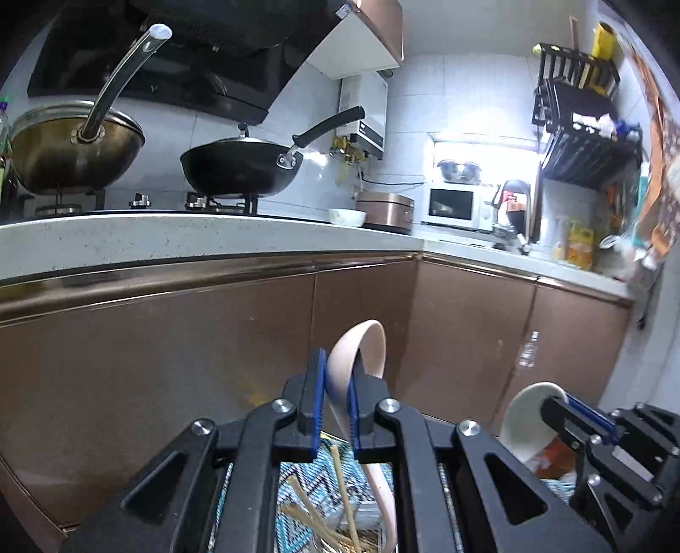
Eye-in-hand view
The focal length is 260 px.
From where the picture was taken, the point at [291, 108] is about ninety-eight centimetres away.
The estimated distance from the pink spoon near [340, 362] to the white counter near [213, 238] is twenty-three centimetres.
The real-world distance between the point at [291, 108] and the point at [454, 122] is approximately ninety-eight centimetres.
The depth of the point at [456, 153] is one hundred thirty centimetres.
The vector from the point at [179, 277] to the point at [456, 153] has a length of one hundred fifty-nine centimetres.
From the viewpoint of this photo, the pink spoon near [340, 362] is ten centimetres away.
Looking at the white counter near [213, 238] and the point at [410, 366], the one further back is the point at [410, 366].
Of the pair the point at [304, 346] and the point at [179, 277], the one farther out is the point at [304, 346].
